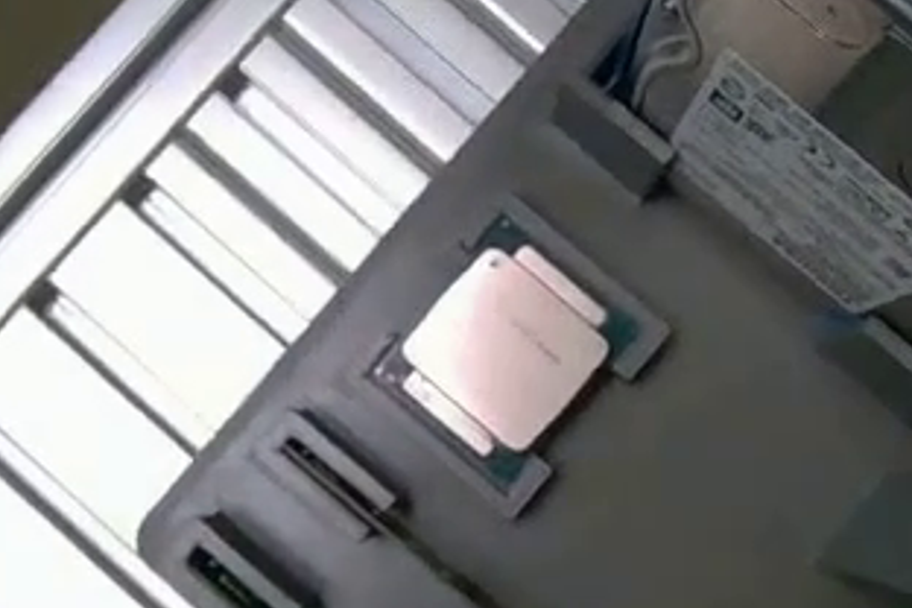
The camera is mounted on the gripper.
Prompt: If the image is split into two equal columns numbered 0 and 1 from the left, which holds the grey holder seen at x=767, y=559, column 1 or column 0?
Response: Column 1.

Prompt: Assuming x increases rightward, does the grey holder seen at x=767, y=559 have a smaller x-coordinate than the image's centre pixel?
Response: No.

